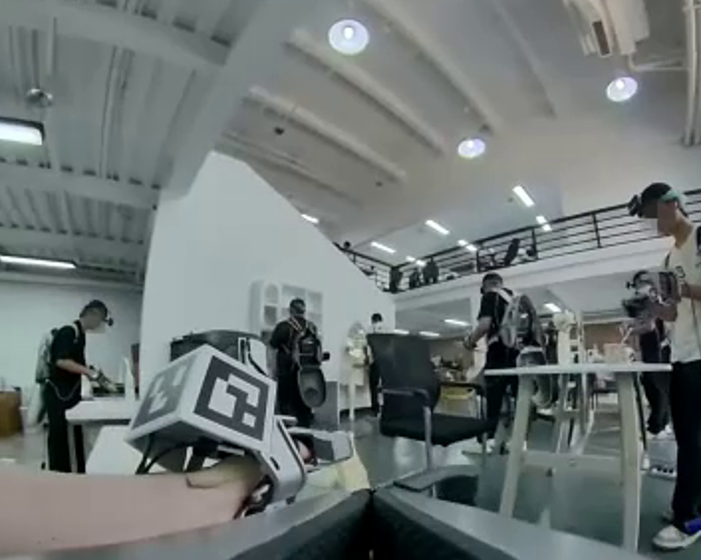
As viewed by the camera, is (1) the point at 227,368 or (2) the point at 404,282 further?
(2) the point at 404,282

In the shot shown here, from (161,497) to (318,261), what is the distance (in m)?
4.42

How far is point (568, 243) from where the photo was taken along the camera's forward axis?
515.7 centimetres

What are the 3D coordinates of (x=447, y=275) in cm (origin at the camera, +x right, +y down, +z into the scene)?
(240.5, -17.3, 727.2)

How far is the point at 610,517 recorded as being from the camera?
0.89m

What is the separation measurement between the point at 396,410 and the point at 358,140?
21.514 ft

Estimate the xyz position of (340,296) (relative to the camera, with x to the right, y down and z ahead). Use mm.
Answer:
(-157, 257, 4685)

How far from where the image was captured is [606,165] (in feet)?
14.94

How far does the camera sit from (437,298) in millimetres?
6713

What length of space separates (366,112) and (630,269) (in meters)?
5.78

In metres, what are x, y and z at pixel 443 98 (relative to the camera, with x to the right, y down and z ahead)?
(1.754, -3.685, 5.593)

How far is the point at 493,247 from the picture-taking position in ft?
21.72

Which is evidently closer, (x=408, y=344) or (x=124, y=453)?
(x=124, y=453)

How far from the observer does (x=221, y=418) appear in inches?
7.68

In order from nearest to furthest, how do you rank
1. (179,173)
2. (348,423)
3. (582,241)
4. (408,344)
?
(408,344) < (179,173) < (348,423) < (582,241)

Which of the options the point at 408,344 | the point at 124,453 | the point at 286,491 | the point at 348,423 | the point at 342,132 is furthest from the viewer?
the point at 342,132

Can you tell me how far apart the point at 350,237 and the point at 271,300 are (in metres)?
5.52

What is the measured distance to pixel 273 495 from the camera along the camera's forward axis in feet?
0.65

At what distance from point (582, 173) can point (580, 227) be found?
3.506 feet

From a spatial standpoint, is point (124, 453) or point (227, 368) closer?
point (227, 368)

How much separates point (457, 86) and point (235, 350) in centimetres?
580.0

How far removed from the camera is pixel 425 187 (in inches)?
289.95

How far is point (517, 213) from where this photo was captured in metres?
6.64
